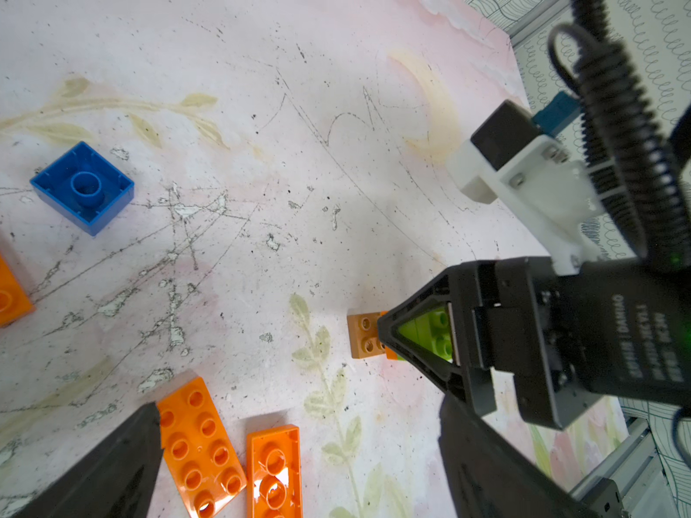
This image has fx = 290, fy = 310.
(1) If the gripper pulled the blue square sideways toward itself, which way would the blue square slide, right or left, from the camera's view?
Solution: right
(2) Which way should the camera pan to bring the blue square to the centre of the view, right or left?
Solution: left
